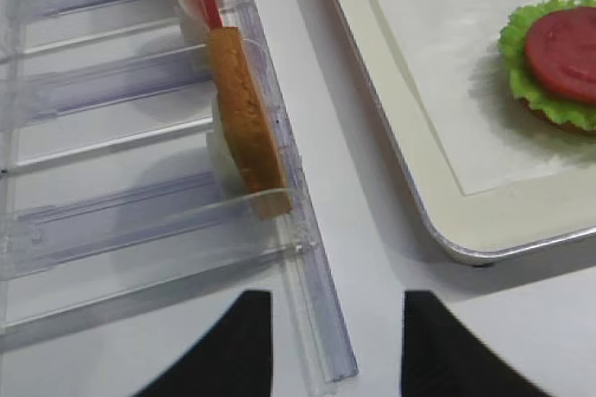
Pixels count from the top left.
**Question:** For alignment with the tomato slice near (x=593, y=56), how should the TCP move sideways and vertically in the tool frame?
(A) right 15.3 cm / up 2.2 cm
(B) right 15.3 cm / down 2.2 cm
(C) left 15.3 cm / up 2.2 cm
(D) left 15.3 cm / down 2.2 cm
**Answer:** A

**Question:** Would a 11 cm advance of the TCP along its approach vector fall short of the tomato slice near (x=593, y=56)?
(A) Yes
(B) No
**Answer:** A

